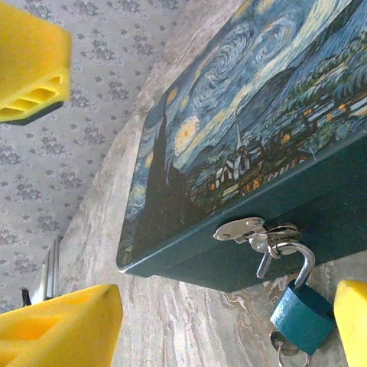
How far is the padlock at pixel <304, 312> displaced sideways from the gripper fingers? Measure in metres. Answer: Just about 0.032 m to the right.
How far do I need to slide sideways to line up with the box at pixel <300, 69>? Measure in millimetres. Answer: About 24 mm to the right, I think.
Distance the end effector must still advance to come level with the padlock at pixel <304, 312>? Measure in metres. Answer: 0.020 m or so.
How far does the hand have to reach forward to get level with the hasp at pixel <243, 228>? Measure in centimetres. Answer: That'd be 2.0 cm.
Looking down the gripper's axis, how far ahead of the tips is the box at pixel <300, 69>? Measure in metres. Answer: 0.039 m more.
